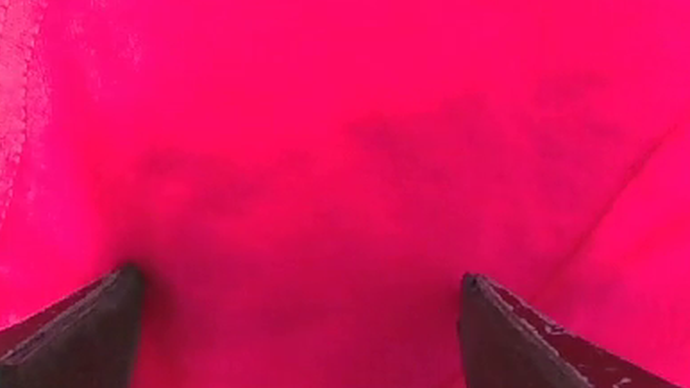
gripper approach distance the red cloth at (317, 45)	1.3 inches
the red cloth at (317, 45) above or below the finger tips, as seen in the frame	above
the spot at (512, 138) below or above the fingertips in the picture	above
